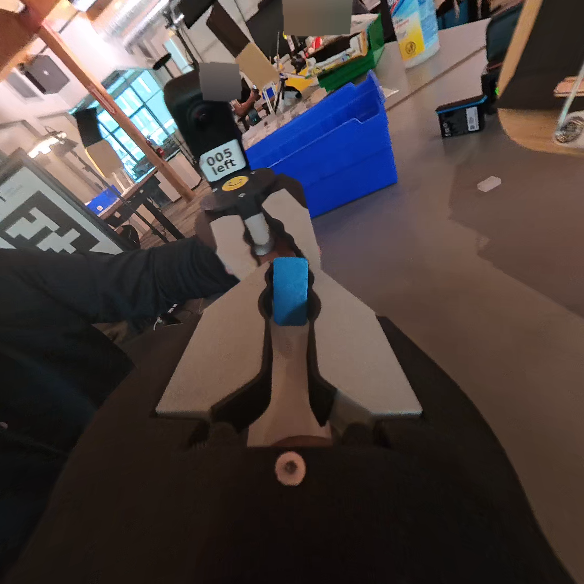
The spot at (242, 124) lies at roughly 2695 millimeters from the camera.
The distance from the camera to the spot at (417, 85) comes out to 552 millimeters.
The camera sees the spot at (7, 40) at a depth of 3440 millimeters.
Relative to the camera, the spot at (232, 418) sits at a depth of 68 millimeters.
